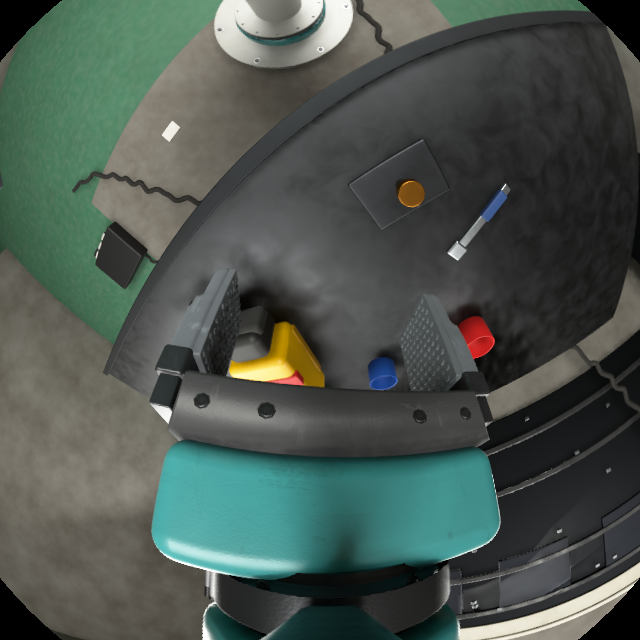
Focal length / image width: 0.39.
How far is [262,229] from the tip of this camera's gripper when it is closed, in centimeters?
28.1

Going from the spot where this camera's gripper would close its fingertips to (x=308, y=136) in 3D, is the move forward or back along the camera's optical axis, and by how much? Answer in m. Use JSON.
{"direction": "forward", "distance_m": 0.130}

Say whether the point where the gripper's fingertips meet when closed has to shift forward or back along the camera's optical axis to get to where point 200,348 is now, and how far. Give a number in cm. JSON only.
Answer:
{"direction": "back", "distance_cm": 5.3}

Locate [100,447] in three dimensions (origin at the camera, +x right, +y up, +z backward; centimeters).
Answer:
(-187.6, -109.0, -131.9)

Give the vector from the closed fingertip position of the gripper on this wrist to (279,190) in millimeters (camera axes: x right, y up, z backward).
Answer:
(-62, 178, -185)

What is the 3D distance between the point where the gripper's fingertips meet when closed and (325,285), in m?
0.311

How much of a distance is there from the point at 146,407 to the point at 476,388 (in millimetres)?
2648

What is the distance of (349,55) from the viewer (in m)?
0.561

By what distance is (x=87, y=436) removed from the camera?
1263 mm

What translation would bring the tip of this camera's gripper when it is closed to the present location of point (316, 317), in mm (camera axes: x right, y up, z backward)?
(-11, -1, -362)

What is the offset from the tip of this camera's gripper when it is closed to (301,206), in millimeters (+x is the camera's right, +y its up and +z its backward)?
(-31, 159, -203)

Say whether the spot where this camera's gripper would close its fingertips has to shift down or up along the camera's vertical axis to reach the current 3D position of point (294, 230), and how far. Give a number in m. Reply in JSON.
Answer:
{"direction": "up", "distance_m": 0.131}

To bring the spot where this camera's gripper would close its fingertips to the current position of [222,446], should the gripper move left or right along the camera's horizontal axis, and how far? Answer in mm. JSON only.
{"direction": "left", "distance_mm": 29}

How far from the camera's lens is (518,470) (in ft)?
2.574

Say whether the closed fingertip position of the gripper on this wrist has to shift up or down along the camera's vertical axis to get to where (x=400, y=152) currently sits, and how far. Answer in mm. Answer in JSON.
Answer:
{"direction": "up", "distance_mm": 216}

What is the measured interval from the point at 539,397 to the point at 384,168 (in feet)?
4.720

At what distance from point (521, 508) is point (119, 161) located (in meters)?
2.632

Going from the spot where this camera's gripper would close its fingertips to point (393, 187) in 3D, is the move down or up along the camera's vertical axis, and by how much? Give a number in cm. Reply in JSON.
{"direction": "up", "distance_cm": 17.9}

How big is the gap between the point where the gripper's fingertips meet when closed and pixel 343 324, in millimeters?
378

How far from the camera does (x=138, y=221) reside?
104.6 cm
